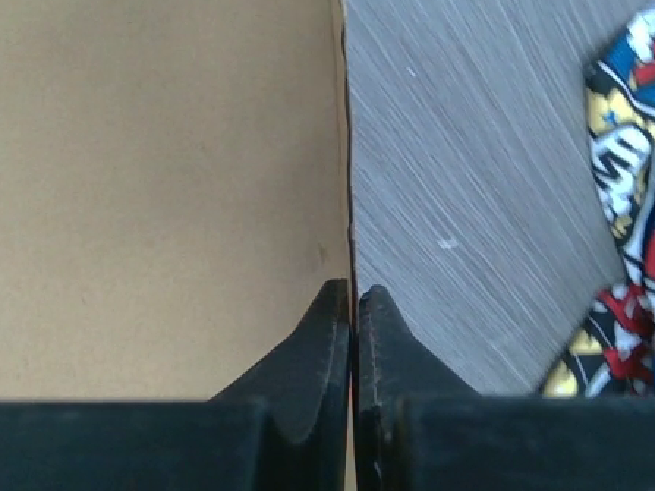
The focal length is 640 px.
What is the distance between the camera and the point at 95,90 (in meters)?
0.24

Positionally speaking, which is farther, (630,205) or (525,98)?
(630,205)

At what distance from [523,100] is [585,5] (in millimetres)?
70

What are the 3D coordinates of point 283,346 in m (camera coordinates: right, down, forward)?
(-0.007, 0.016, 0.103)

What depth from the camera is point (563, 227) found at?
40.9 cm

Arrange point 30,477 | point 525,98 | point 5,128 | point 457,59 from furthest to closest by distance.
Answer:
point 525,98, point 457,59, point 5,128, point 30,477

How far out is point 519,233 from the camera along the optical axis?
0.39m

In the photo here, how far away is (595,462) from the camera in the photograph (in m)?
0.03

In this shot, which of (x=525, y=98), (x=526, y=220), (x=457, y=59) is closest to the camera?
(x=457, y=59)

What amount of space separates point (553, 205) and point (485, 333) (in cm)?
9.2

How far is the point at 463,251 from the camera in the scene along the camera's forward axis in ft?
1.22

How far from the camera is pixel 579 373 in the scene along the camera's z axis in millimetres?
432

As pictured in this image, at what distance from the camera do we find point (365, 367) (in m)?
0.09

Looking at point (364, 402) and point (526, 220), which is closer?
point (364, 402)

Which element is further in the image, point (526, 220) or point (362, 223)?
point (526, 220)

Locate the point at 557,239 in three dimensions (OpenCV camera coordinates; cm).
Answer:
(15.2, -0.4, 41.0)

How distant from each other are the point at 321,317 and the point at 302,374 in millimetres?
28

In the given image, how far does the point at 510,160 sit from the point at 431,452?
357mm

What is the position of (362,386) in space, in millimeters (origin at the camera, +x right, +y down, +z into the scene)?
(5, 19, 87)

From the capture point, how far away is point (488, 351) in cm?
40.7

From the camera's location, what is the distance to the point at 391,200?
1.105 ft

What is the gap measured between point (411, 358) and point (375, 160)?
238 millimetres

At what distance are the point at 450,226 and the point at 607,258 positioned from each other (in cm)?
15.3
